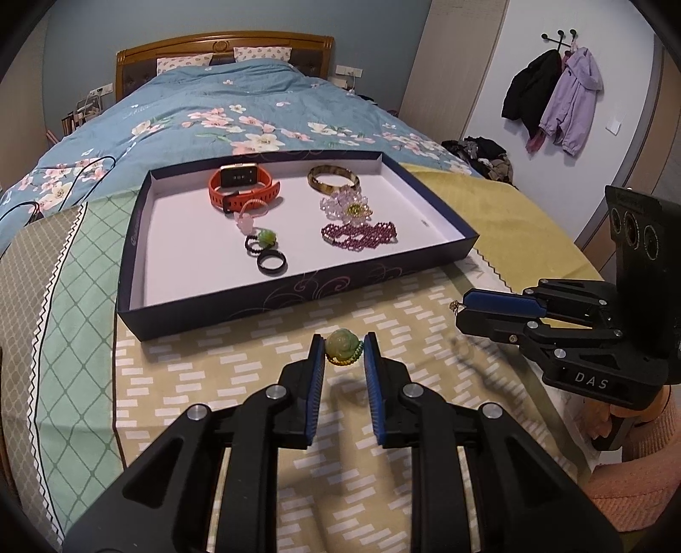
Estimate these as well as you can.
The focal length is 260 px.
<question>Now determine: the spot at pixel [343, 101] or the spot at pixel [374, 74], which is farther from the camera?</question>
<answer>The spot at pixel [374, 74]</answer>
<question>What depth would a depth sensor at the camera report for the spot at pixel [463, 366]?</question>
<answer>16.5 centimeters</answer>
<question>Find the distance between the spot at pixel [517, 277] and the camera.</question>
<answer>25.3 centimeters</answer>
